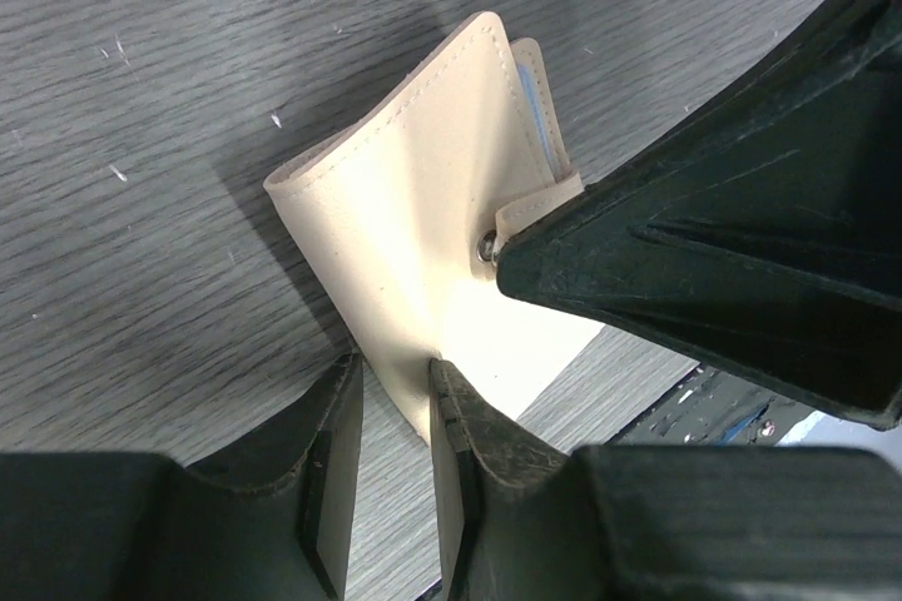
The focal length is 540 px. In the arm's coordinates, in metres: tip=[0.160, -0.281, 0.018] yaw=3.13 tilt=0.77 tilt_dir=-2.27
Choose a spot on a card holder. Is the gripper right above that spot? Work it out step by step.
Card holder: pixel (447, 169)
Where the gripper would land: (390, 368)
Error right in the picture ≈ 0.009 m
Error up in the picture ≈ 0.053 m
Picture right, in the arm's axes = (cos(yaw), sin(yaw)) = (cos(3.13), sin(3.13)) = (-1.000, 0.012)
Picture up, in the arm's axes = (-sin(yaw), cos(yaw)) = (-0.012, -1.000)
Move = error right × picture right + error up × picture up = 0.009 × (-1.000, 0.012) + 0.053 × (-0.012, -1.000) = (-0.010, -0.053) m
Goal = tip + move = (0.160, -0.281) + (-0.010, -0.053) = (0.150, -0.334) m
Distance to move = √((-0.010)² + (-0.053)²) = 0.054 m
Lined up (within 0.02 m)? 0.054 ≥ 0.02, so no
